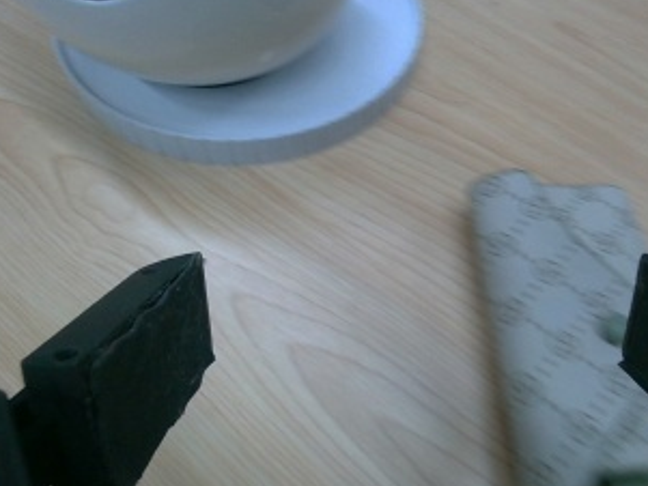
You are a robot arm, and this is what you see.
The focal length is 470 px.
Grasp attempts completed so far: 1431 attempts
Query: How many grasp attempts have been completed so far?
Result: 1431 grasp attempts have been completed so far.
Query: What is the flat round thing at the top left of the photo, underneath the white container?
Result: It is a round plate or saucer with a raised rim.
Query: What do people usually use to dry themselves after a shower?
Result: A towel
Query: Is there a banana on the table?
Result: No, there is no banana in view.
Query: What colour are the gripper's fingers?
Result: The gripper's fingers are black.
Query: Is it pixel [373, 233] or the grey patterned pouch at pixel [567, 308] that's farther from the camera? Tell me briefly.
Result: Pixel [373, 233] is farther.
